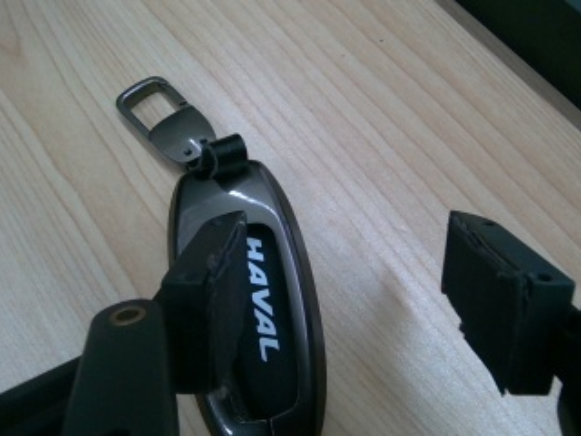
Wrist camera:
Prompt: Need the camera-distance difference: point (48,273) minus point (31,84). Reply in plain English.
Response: Looks like -24 mm.

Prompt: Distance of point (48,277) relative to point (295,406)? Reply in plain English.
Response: About 91 mm.

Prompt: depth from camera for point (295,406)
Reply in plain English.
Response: Around 109 mm.

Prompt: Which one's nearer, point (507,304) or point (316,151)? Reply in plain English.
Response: The nearer one is point (507,304).

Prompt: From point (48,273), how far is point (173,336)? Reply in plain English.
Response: Roughly 88 mm.

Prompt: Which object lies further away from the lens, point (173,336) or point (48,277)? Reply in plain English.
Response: Point (48,277) is farther.

